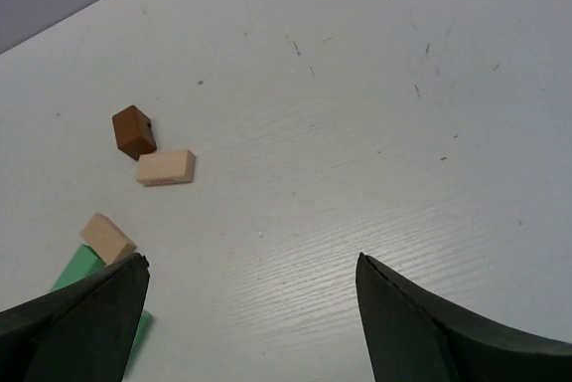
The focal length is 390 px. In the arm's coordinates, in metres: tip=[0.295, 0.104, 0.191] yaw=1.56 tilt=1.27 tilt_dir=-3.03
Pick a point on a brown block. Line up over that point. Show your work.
Brown block: at (133, 130)
Spot straight below the gripper: (341, 317)
Error right in the picture: about -0.199 m
Error up in the picture: about 0.192 m
Picture right, in the arm's axes = (cos(yaw), sin(yaw)) = (cos(1.56), sin(1.56)) = (0.011, 1.000)
Picture up, in the arm's axes = (-sin(yaw), cos(yaw)) = (-1.000, 0.011)
Move = error right * picture right + error up * picture up = -0.199 * (0.011, 1.000) + 0.192 * (-1.000, 0.011) = (-0.194, -0.197) m
Target = tip + move = (0.295, 0.104) + (-0.194, -0.197) = (0.101, -0.093) m
Length of the move = sqrt((-0.194)^2 + (-0.197)^2) = 0.276 m
Lined up before the move (within 0.02 m)? 0.276 >= 0.02, so no
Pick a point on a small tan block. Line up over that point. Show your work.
Small tan block: at (106, 240)
Spot straight below the gripper: (341, 317)
Error right in the picture: about -0.228 m
Error up in the picture: about 0.081 m
Picture right, in the arm's axes = (cos(yaw), sin(yaw)) = (cos(1.56), sin(1.56)) = (0.011, 1.000)
Picture up, in the arm's axes = (-sin(yaw), cos(yaw)) = (-1.000, 0.011)
Move = error right * picture right + error up * picture up = -0.228 * (0.011, 1.000) + 0.081 * (-1.000, 0.011) = (-0.084, -0.227) m
Target = tip + move = (0.295, 0.104) + (-0.084, -0.227) = (0.211, -0.123) m
Length of the move = sqrt((-0.084)^2 + (-0.227)^2) = 0.242 m
Lined up before the move (within 0.02 m)? 0.242 >= 0.02, so no
